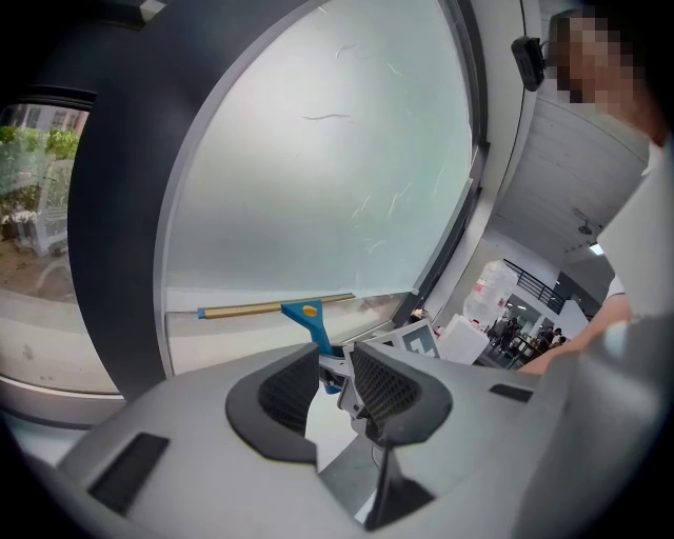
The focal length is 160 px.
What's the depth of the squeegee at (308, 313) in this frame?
273 millimetres.
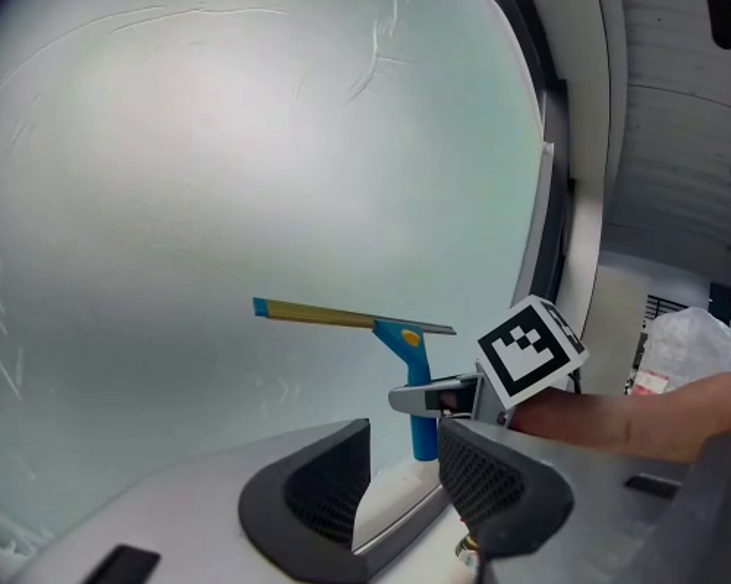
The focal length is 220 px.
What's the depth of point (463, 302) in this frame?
422 millimetres.
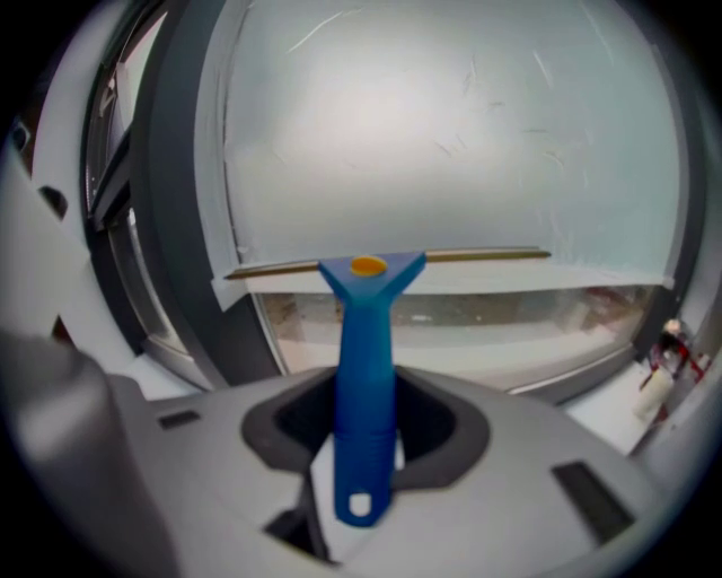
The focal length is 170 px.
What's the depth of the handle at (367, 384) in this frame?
82 millimetres.
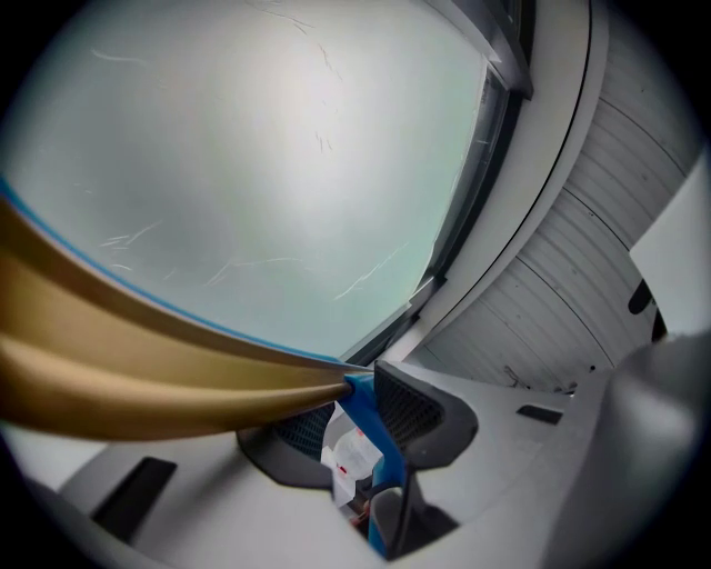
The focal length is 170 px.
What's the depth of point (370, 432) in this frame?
100 millimetres.
